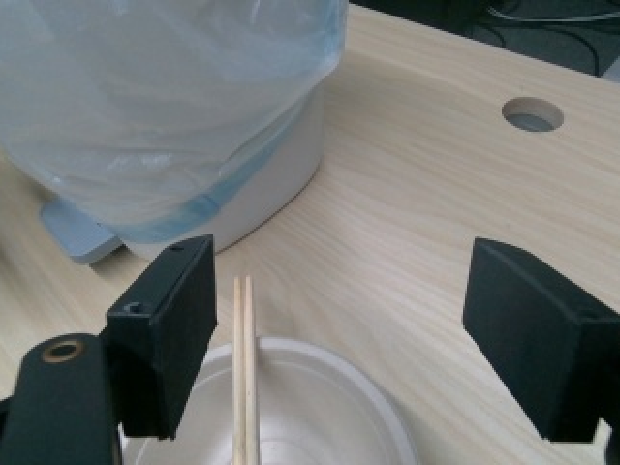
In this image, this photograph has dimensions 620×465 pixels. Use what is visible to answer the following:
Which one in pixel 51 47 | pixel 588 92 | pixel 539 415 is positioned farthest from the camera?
pixel 588 92

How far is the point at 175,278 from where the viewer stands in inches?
3.10

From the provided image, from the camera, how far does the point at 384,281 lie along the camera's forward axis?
27.3 cm

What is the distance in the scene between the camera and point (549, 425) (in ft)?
0.238

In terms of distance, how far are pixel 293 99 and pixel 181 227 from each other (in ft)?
0.332

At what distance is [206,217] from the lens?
25.7 centimetres

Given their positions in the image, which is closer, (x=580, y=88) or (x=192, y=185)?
(x=192, y=185)

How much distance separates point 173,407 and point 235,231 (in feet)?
0.721

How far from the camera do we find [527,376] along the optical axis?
0.258ft

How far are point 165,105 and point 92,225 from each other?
14.5 centimetres

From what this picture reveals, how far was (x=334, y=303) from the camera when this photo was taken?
266mm

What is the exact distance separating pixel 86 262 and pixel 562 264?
0.312 m

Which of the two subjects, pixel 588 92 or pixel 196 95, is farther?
pixel 588 92

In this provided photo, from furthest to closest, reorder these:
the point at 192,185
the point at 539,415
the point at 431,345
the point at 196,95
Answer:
the point at 431,345, the point at 192,185, the point at 196,95, the point at 539,415

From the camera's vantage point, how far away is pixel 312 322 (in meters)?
0.258

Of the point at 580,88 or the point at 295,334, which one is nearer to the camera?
the point at 295,334

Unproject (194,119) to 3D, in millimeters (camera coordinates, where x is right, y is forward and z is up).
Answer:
(-53, 191, 52)

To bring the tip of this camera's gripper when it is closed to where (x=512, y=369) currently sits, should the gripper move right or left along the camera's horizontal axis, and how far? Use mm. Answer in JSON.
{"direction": "right", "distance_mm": 34}

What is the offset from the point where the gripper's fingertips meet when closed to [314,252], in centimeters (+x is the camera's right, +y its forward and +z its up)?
(-0.3, 17.9, -0.8)

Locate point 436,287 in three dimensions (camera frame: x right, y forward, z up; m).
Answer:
(0.080, 0.268, -0.035)

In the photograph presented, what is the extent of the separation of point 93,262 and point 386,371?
0.203 meters

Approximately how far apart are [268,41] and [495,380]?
0.211 meters

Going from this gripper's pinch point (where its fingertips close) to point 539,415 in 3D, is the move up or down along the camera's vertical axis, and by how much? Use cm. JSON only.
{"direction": "down", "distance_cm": 2.6}

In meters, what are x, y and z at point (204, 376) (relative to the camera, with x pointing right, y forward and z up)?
(-0.051, 0.201, -0.070)

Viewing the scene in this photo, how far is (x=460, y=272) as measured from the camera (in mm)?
274

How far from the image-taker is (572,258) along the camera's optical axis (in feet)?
0.902

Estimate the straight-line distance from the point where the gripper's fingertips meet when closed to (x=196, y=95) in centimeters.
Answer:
11.0
